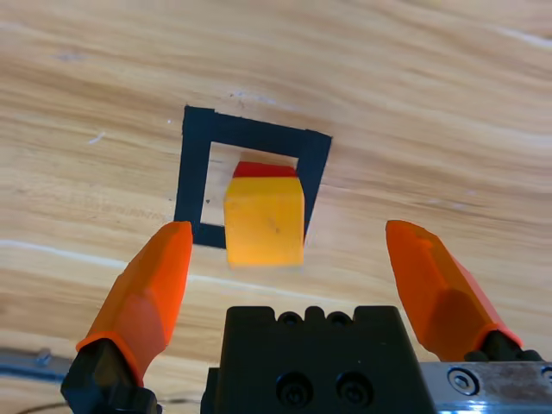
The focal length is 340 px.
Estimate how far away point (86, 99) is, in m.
0.23
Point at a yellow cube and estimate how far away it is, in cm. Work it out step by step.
Location: (263, 206)
Opposite edges: (225, 221), (304, 221)
Size in the image = 304 - 225 = 79 px
Physical size ≈ 4.0 cm
Depth = focal length × physical size / size in the image = 340 × 4.0 / 79 = 17.2 cm
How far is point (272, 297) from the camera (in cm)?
28.4
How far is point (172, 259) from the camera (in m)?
0.12
